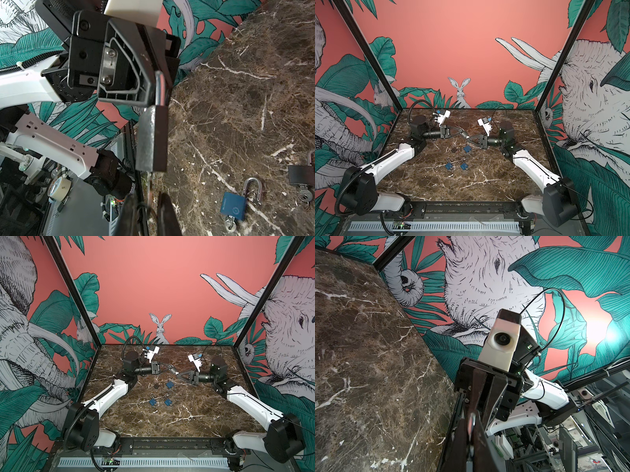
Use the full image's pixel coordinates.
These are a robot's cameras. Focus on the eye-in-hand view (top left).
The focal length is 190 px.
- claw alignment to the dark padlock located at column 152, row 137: right: 0.4 centimeters, up: 3.2 centimeters
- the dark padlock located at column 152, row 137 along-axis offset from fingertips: 0.9 centimeters
